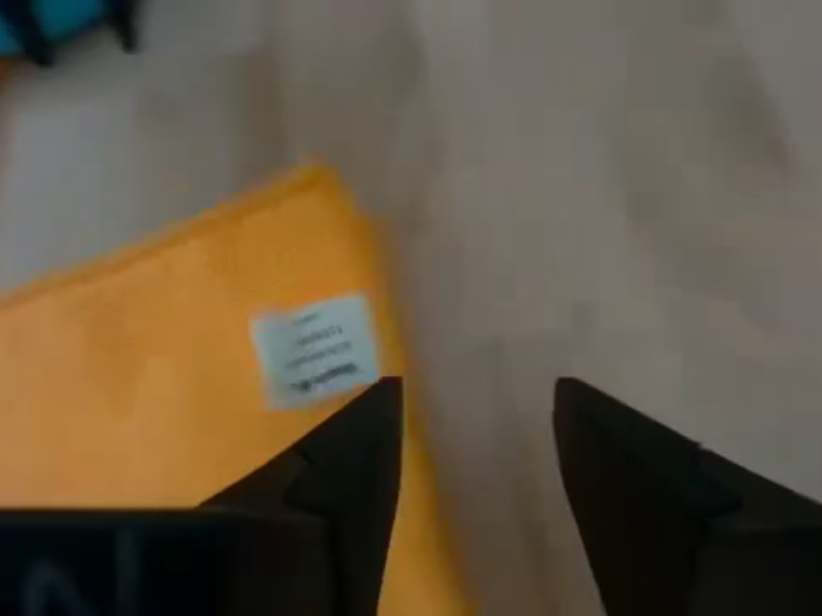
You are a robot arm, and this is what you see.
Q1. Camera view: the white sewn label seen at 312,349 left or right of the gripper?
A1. left

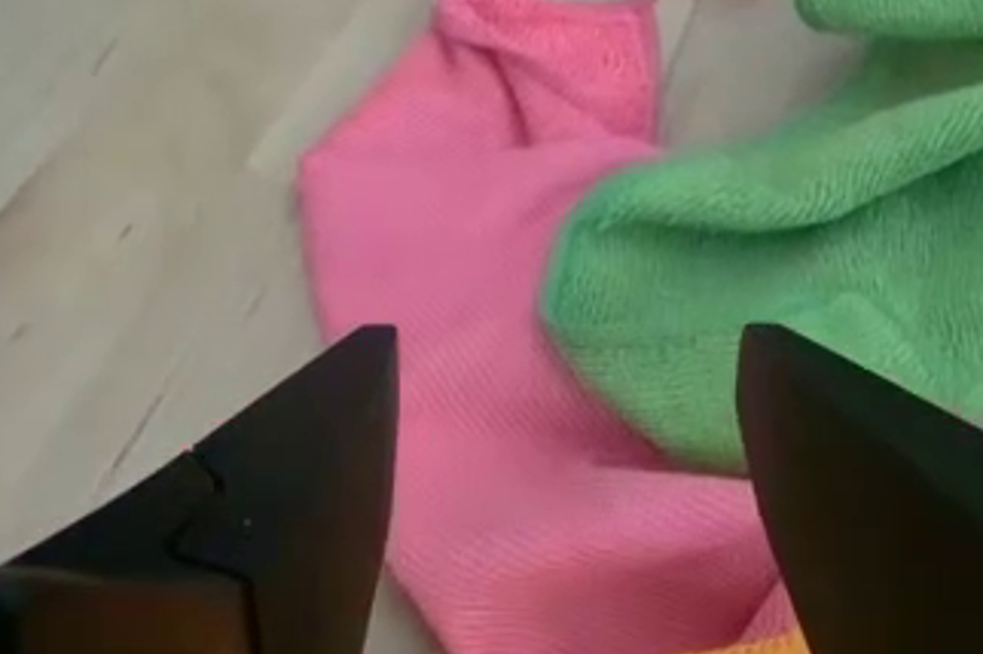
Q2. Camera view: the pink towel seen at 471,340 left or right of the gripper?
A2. left

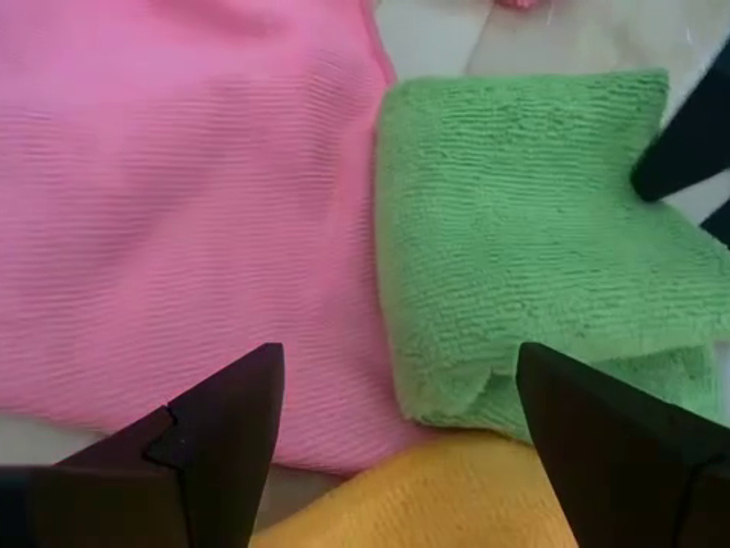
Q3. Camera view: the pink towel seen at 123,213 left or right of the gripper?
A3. left

